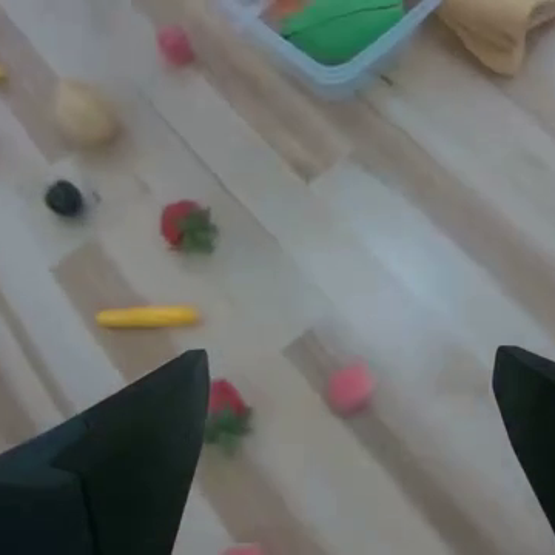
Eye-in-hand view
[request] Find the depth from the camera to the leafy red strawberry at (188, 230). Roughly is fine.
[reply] Depth: 32 cm.
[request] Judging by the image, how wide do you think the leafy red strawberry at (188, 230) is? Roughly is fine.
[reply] I'd say 4 cm.
